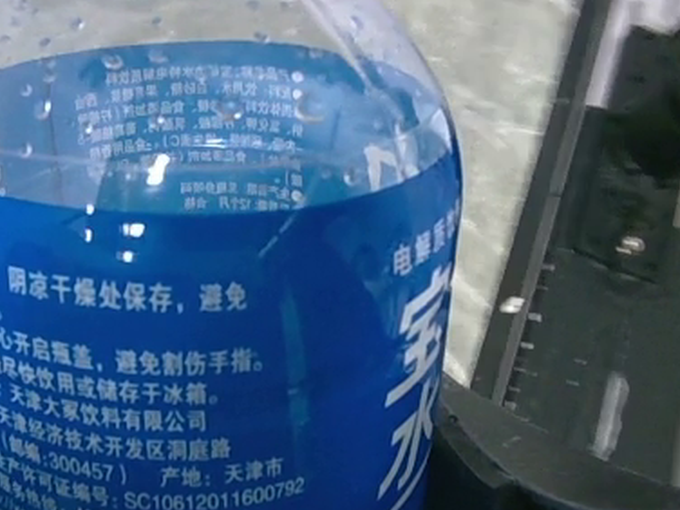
Query: I want the depth gap: how far behind pixel (284,100) is pixel (465,192) in centimetres? Leave out the unit.
Result: 43.6
Query: So how far away from us is pixel (257,11) in this picture in centimetres? Leave out the unit.
Result: 6.6
Query: Pixel (335,53): less than 10 cm from camera? (Y/N)
Result: Y
Query: Tell me the distance between the camera and pixel (37,163). Report lengths in centimetres. Leave out the unit.
Result: 5.7
